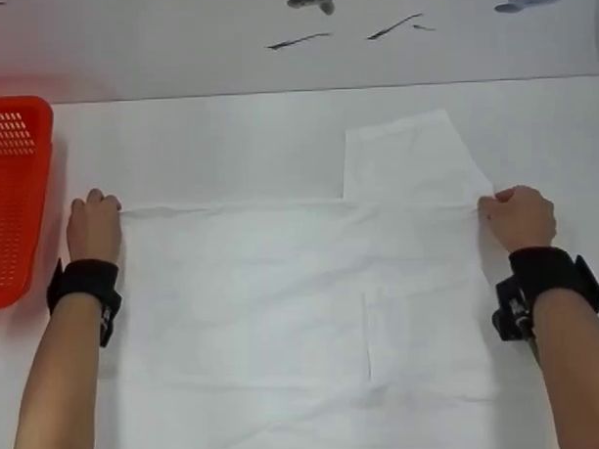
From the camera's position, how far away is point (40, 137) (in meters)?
0.58

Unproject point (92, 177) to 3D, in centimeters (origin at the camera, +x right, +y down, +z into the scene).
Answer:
(-27.9, -6.2, 66.7)

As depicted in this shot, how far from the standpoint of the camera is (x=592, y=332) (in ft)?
1.52

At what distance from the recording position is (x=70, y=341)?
0.42m

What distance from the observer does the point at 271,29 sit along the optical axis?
2.086 ft

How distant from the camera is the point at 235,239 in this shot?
65.6 centimetres

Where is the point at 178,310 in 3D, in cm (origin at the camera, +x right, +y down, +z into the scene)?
(-14.4, 10.4, 61.9)

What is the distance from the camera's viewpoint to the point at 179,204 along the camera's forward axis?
26.08 inches

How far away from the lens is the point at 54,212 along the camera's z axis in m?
0.64

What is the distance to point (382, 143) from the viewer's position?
2.366 feet

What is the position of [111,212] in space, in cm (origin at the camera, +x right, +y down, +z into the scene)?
(-21.2, -1.2, 56.6)

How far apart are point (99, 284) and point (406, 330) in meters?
0.34

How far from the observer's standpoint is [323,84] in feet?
2.28
